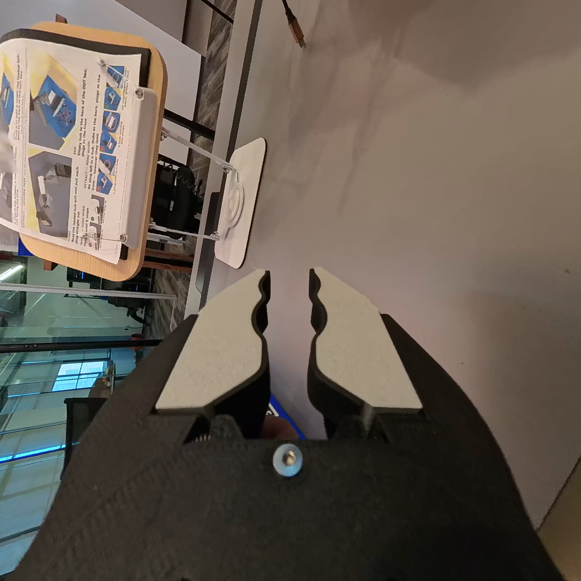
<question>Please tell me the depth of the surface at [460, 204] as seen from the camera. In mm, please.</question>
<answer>Roughly 163mm.</answer>
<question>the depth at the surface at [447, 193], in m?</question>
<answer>I'd say 0.170m.</answer>
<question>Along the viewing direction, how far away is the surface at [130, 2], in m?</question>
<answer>3.610m or so.</answer>
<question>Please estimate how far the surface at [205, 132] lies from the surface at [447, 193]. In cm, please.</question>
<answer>roughly 215.9cm</answer>
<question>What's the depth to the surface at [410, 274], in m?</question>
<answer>I'd say 0.186m.</answer>
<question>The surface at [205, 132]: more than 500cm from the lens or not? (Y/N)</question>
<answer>N</answer>
